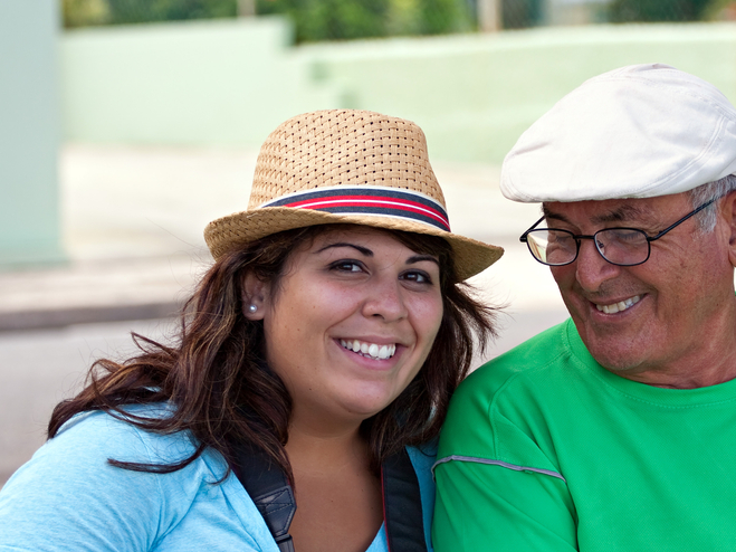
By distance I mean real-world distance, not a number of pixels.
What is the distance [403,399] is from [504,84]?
11.7m

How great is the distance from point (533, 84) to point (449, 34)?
16.4 feet

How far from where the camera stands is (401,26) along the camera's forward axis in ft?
59.1

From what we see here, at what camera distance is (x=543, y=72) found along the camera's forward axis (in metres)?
13.3

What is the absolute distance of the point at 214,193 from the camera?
13583mm

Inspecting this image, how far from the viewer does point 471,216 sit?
11.4m

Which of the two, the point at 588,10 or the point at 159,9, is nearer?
the point at 588,10

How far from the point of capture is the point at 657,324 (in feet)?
7.21

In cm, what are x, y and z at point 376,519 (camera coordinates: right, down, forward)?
(2, 45, 231)

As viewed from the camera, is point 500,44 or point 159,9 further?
point 159,9

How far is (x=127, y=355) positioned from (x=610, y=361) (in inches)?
37.9

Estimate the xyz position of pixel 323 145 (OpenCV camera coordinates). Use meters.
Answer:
(-0.08, -0.23, 2.22)

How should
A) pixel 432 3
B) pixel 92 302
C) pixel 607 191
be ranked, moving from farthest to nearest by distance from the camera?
1. pixel 432 3
2. pixel 92 302
3. pixel 607 191

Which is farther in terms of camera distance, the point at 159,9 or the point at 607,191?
the point at 159,9

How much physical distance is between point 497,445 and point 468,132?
12619 millimetres

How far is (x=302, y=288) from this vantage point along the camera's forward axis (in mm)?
2194

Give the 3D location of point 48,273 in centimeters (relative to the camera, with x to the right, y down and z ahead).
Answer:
(-237, -2, 938)

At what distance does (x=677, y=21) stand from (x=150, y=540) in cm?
1320

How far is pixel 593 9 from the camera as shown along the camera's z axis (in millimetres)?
14034

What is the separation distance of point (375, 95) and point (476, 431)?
13.9 m

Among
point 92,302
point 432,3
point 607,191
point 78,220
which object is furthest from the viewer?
point 432,3

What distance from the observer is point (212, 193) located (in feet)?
44.6

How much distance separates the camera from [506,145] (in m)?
13.8
